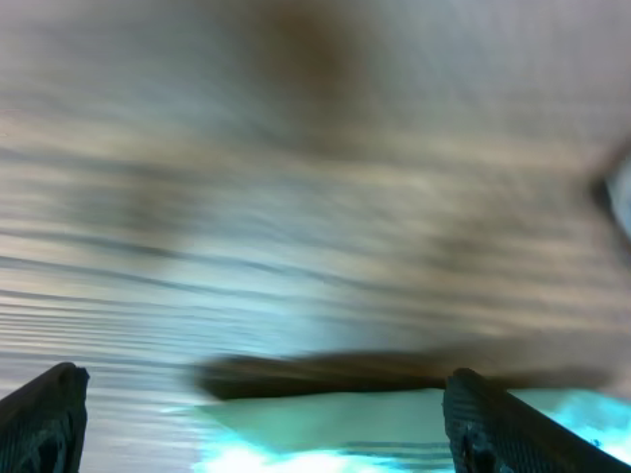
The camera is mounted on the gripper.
Need to align with the teal packet near (x=344, y=431): what's my horizontal and vertical correction?
A. 0.019 meters right; 0.033 meters up B. 0.019 meters right; 0.033 meters down
Answer:
B
Where along the depth axis is the teal packet near (x=344, y=431), counting from the camera?
A. 1.126 meters B. 0.539 meters C. 0.258 meters D. 0.123 meters
Answer:
D
